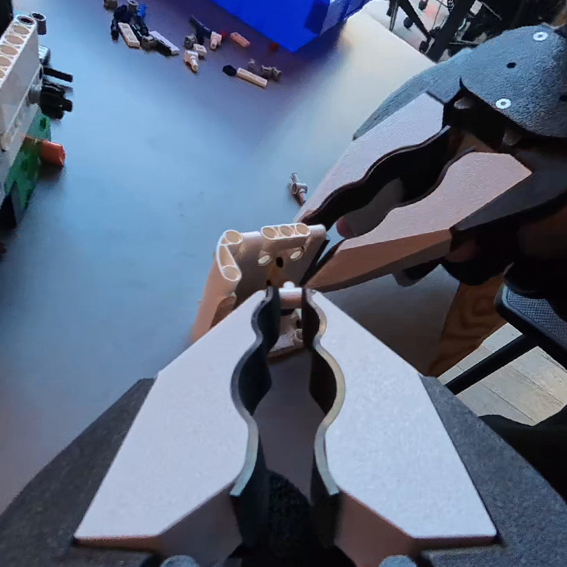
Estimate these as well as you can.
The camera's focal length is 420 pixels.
Point [556, 78] has a depth from the camera of 18.7 cm.
In camera coordinates, point [194, 96] has a depth of 31.9 cm.
The 3D distance between point [333, 5] and point [556, 78] comes to 27.3 cm.
Point [181, 11] lies at roughly 39.5 cm from the camera.
